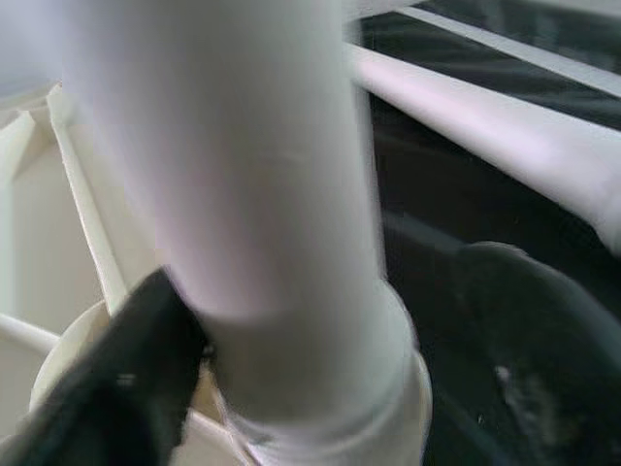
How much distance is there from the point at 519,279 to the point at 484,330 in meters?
0.01

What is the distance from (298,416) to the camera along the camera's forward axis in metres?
0.07

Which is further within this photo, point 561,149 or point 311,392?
point 561,149

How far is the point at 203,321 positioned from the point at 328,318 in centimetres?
2.3

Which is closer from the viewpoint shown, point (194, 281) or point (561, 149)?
point (194, 281)

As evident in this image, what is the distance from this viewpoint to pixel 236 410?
0.08 m

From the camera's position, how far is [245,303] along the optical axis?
61 millimetres

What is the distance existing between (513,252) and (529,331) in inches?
0.69

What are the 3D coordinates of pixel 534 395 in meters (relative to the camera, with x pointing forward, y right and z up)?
(0.066, 0.038, -0.028)

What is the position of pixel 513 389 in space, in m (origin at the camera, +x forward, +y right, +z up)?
(0.068, 0.035, -0.028)

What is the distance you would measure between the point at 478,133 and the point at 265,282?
0.901ft

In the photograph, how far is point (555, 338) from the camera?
0.07 m

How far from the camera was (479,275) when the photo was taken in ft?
0.27

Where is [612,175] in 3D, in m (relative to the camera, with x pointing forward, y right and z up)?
(0.206, 0.160, 0.027)

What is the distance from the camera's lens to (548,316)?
0.219 ft

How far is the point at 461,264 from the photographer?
8.7 cm

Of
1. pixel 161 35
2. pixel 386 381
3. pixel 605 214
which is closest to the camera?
pixel 161 35

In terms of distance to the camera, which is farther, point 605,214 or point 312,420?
point 605,214

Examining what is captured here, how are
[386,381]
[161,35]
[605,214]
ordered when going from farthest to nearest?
1. [605,214]
2. [386,381]
3. [161,35]

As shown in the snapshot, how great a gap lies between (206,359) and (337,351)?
27mm

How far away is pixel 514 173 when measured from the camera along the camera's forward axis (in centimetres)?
26.1

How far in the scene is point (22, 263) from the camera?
239 mm

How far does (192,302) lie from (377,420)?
41mm
